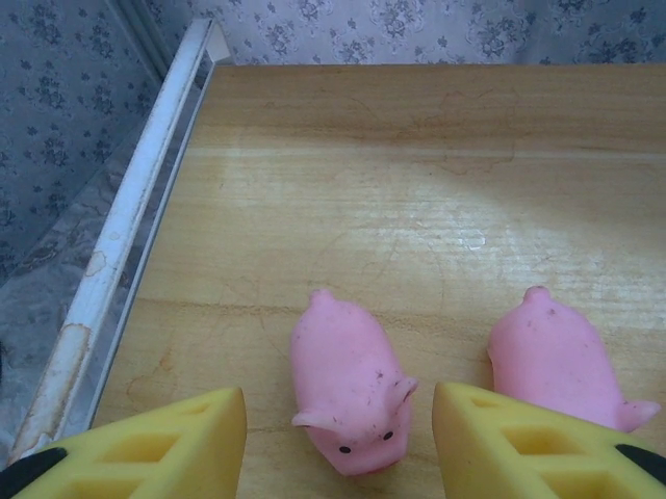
camera depth of the spot at 66,90: 24 inches
sensor-to-spot at 278,177 distance: 7 inches
distance from camera to the spot at 227,133: 7 inches
the spot at 589,95 camera depth: 7 inches
camera range to the spot at 204,45: 7 inches
dist the spot at 227,133 to the spot at 589,95: 6 inches
